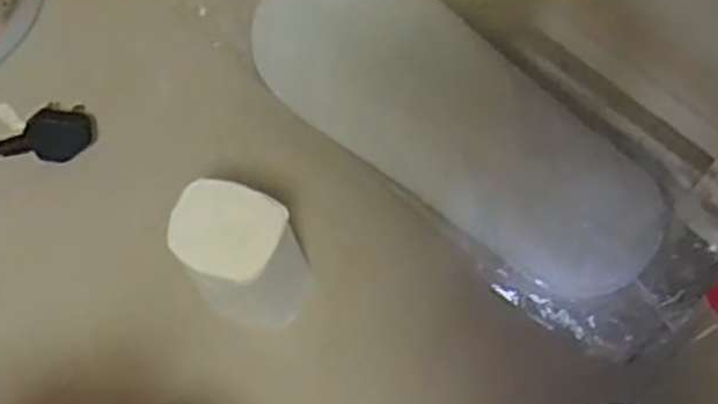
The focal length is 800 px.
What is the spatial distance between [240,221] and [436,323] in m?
0.132

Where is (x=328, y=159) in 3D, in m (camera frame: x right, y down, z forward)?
(-0.018, -0.025, 0.476)

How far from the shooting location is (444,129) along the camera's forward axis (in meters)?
0.456

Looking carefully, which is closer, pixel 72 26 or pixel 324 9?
pixel 324 9

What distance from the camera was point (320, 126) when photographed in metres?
0.482

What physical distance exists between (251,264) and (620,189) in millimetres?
205

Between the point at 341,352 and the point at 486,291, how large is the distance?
0.287ft

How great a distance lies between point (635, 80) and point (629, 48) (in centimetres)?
1.9

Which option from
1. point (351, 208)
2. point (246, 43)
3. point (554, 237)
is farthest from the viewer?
point (246, 43)

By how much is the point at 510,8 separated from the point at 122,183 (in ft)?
0.853

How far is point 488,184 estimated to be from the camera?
440 millimetres

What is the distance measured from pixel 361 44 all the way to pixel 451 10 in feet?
0.190

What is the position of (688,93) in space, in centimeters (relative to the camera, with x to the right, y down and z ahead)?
(17.5, -5.8, 41.5)

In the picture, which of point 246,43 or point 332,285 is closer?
point 332,285

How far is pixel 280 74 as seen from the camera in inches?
19.50

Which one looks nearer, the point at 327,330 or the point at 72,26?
the point at 327,330

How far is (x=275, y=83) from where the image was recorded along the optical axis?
1.628 feet

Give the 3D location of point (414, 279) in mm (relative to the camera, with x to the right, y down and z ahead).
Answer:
(31, 44, 446)

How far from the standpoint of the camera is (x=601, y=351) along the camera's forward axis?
16.92 inches

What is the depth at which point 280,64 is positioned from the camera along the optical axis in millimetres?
496

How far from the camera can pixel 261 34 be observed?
1.653ft

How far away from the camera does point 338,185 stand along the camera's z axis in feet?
1.543

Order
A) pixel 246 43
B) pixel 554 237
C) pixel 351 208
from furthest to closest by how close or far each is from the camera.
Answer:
pixel 246 43 → pixel 351 208 → pixel 554 237
